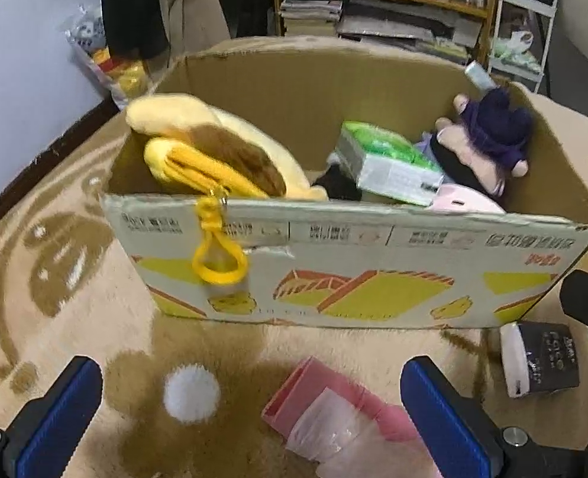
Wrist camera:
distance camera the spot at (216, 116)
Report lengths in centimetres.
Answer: 14.8 centimetres
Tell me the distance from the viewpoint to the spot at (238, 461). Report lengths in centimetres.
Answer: 16.3 centimetres
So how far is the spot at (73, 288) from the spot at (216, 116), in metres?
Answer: 0.186 metres
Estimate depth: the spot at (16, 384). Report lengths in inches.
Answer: 6.8 inches
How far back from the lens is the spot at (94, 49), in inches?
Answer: 35.3 inches
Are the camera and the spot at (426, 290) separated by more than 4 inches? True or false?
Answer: True
